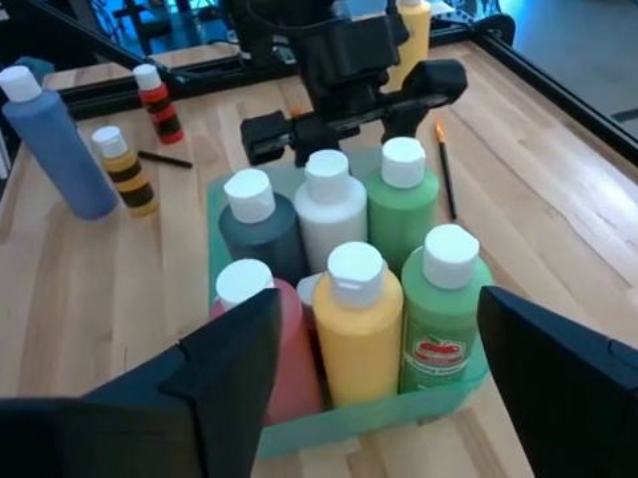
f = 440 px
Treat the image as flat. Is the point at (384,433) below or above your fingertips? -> Below
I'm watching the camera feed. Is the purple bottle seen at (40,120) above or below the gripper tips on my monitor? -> Above
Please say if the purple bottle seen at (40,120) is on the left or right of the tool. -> left
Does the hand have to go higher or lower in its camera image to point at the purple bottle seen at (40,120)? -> up
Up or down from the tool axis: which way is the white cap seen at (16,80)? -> Up
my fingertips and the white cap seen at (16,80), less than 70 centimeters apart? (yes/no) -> Yes
